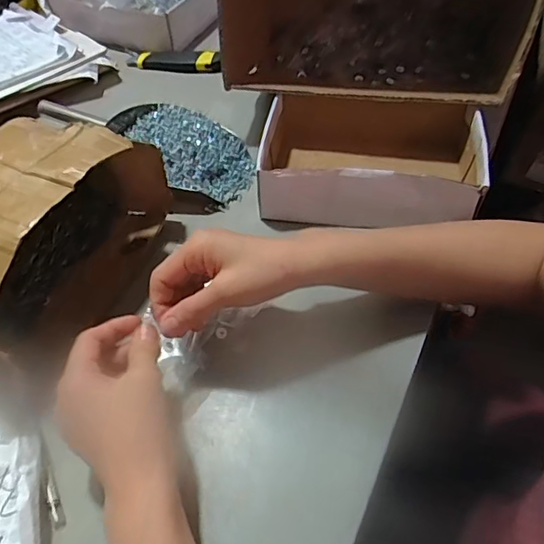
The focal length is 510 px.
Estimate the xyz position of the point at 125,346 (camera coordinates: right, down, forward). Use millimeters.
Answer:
(-108, 54, 375)

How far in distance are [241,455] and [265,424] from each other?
0.101 ft

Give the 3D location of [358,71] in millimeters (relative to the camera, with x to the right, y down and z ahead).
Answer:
(109, -254, 648)

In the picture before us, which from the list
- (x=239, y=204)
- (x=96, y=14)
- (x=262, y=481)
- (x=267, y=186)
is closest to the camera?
(x=262, y=481)

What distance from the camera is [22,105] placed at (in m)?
0.681

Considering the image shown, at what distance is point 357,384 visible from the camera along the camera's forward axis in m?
0.436

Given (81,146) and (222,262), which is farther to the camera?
(81,146)

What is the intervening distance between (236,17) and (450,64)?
27.6 cm

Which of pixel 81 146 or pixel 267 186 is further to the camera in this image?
pixel 267 186

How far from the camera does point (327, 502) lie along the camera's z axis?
38.2 cm

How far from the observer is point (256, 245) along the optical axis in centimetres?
40.2

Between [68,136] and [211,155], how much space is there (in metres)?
0.174

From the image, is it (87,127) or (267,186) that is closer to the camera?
(87,127)

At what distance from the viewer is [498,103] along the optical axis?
549mm

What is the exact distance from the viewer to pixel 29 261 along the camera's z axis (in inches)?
19.68

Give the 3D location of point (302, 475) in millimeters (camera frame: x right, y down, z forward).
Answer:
(23, 157, 394)

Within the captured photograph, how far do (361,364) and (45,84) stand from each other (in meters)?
0.573

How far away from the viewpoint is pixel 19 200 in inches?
16.00

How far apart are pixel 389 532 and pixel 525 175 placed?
639 millimetres

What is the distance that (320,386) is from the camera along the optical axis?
437 millimetres

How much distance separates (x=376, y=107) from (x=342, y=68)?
0.375 feet

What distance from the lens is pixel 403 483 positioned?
62.0 cm

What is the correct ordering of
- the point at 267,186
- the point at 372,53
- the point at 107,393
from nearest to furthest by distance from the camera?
the point at 107,393, the point at 267,186, the point at 372,53
